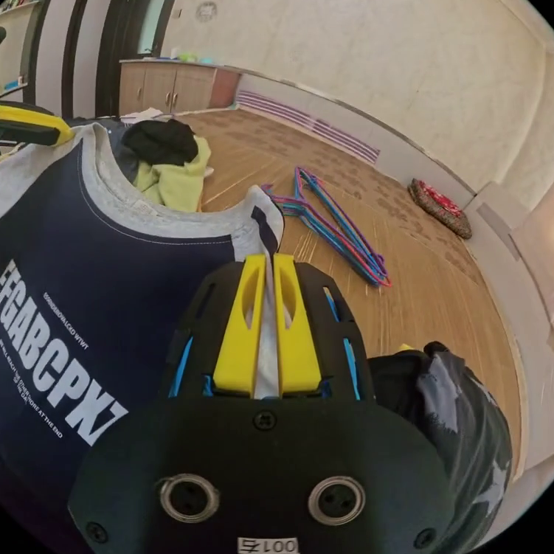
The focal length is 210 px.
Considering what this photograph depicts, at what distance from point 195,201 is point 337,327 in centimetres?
33.4

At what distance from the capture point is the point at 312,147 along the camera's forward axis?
43.15 inches

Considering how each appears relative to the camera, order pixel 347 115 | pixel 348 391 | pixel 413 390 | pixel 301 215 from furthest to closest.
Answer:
1. pixel 347 115
2. pixel 301 215
3. pixel 413 390
4. pixel 348 391

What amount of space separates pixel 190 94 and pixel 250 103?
0.504 m

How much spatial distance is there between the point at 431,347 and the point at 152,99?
2154mm

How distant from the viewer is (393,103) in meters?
1.074

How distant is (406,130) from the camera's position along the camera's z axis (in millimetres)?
1177

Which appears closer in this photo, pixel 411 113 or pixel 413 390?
pixel 413 390

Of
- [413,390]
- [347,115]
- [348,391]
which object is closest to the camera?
[348,391]

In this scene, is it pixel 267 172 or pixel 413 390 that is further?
pixel 267 172

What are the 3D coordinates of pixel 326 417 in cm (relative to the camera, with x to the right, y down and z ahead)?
(1.4, 3.8, 4.8)

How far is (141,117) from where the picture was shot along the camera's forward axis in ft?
1.484

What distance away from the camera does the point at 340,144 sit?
137.7cm

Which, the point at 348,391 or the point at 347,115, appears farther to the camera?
the point at 347,115

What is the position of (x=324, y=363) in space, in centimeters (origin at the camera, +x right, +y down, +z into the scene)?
(1.7, 2.9, 6.7)

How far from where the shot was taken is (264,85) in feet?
4.000

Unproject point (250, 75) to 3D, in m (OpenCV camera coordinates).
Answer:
(-0.186, -1.634, 1.178)

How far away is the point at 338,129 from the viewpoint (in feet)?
4.355

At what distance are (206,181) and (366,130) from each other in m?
1.489

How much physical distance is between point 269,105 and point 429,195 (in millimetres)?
1414

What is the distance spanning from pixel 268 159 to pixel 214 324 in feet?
2.561

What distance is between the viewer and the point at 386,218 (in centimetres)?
75.3

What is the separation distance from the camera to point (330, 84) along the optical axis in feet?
3.667
